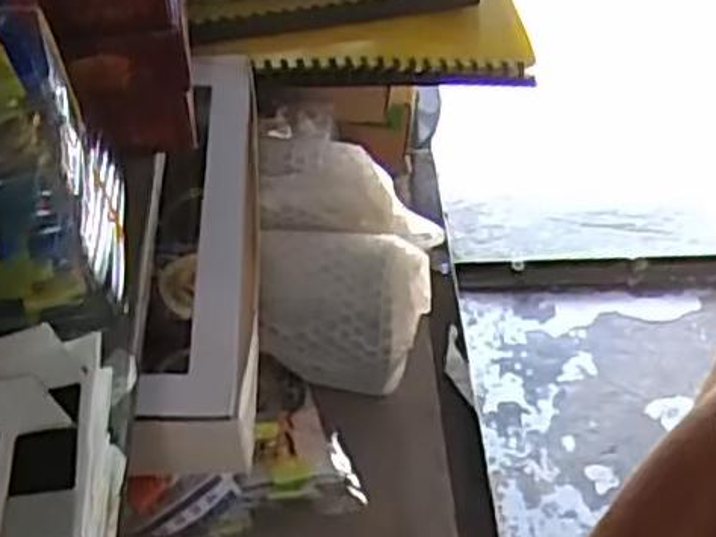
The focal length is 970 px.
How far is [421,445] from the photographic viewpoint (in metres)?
0.726

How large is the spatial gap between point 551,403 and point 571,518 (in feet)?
0.660

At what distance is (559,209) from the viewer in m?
1.915

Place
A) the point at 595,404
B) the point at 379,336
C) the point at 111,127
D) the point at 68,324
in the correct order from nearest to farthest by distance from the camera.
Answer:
the point at 68,324 < the point at 111,127 < the point at 379,336 < the point at 595,404

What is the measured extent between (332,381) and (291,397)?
0.112ft

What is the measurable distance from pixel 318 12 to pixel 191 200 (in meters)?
0.229

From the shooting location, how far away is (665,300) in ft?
5.856

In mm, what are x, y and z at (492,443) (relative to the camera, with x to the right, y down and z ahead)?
(216, 283, 1590)

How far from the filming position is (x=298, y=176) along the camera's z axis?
71.6 centimetres

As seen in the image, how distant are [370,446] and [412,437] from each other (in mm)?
37

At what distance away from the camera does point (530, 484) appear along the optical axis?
61.31 inches

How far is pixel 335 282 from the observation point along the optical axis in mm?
684

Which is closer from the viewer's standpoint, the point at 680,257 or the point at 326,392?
the point at 326,392

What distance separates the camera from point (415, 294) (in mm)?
691

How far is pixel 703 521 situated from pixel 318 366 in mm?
334

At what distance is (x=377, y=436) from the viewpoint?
0.717m

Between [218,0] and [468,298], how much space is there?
43.45 inches

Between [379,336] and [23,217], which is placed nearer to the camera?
[23,217]

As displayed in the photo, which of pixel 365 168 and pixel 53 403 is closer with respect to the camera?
pixel 53 403

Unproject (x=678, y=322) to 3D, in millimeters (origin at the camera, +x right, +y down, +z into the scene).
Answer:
(569, 96, 1761)

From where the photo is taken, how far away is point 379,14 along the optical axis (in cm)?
77.8

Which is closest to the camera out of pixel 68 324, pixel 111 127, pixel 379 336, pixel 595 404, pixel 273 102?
pixel 68 324

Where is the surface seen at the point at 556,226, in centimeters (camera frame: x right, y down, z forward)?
(38.2, -8.2, 189.6)
